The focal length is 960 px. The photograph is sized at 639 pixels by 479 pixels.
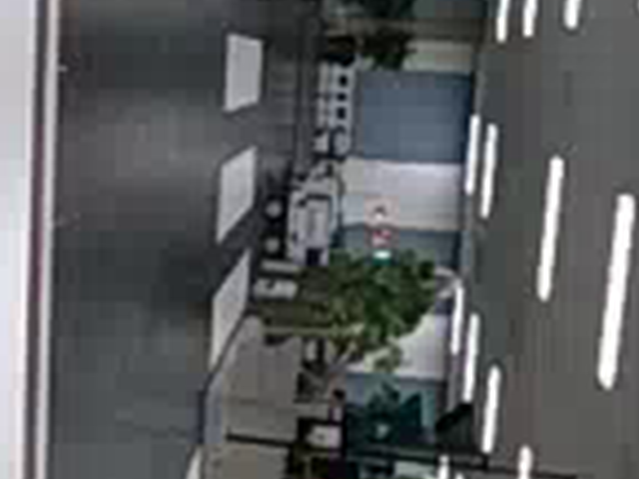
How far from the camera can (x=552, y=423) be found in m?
8.24

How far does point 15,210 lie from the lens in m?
0.56

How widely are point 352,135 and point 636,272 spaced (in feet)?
14.82

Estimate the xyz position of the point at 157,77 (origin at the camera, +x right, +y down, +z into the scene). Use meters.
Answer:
(-0.796, -0.789, 4.587)

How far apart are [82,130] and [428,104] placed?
703.5 cm

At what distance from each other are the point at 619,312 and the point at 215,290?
269.5cm

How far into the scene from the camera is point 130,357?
4.48 m

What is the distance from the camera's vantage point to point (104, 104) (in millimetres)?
3693

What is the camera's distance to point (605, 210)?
710.9 cm

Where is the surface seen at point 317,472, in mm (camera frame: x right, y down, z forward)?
(-76, 2877, 12147)

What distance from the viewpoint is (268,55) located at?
8.50 metres

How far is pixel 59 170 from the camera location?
10.592ft

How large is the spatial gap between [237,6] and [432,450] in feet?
11.10

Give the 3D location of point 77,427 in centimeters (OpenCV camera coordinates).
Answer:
(-94.4, 73.0, 367.7)

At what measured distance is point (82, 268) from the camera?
139.89 inches

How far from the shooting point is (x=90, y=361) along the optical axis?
149.32 inches
